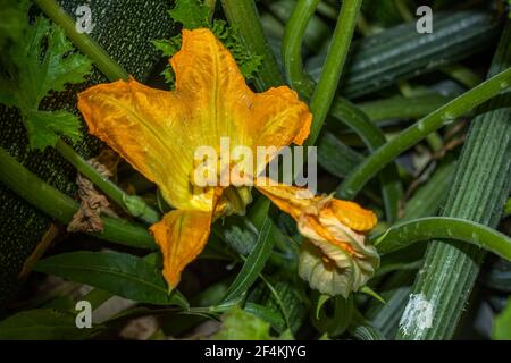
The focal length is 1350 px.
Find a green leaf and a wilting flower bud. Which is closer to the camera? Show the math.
Green leaf: at (110, 275), depth ≈ 79.8 cm
Wilting flower bud: at (329, 239), depth ≈ 72.3 cm
Depths: 72.3 < 79.8
Answer: wilting flower bud
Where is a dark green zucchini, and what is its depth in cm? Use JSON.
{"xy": [411, 51], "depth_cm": 95.5}
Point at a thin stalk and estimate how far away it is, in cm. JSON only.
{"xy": [109, 186], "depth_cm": 80.8}
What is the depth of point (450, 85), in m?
1.012
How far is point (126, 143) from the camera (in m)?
0.757
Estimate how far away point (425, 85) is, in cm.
102.4
